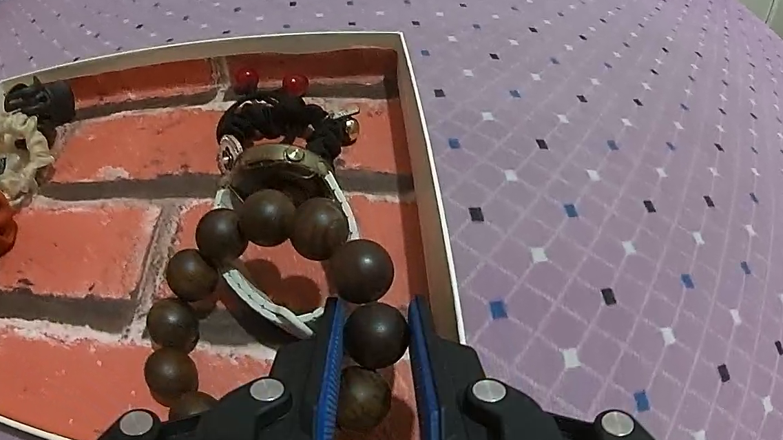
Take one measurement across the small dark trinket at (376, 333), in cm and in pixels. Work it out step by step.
Physical span: about 1.9 cm
Edges: (376, 301), (376, 368)
Span in the image = 368 - 301 = 67 px
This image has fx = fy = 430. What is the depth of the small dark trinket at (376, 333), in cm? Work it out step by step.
Distance from the camera = focal length * physical span / span in the image = 430 * 1.9 / 67 = 12.2 cm
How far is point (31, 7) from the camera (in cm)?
51.0
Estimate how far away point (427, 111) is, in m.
0.249
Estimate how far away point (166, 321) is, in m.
0.135
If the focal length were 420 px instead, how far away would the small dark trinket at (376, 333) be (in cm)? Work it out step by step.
Distance from the camera = focal length * physical span / span in the image = 420 * 1.9 / 67 = 11.9 cm
